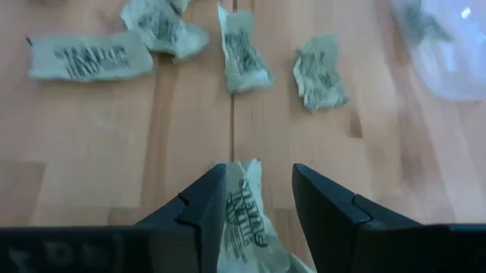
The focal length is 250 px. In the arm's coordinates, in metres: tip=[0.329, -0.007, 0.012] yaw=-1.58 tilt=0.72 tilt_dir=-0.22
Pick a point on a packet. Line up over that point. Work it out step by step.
Packet: pixel (74, 58)
Spot straight below the gripper: (255, 184)
Offset right in the picture: about -0.096 m
Offset up in the picture: about 0.060 m
Picture right, in the arm's axes = (cos(yaw), sin(yaw)) = (cos(-1.58), sin(-1.58)) = (-0.009, -1.000)
Picture up, in the arm's axes = (-sin(yaw), cos(yaw)) = (1.000, -0.009)
Move = offset right * picture right + offset up * picture up = -0.096 * (-0.009, -1.000) + 0.060 * (1.000, -0.009) = (0.061, 0.095) m
Target = tip + move = (0.329, -0.007) + (0.061, 0.095) = (0.390, 0.088) m
Length of the move = sqrt(0.061^2 + 0.095^2) = 0.113 m
Lined up to begin with (within 0.02 m)? 0.113 >= 0.02, so no
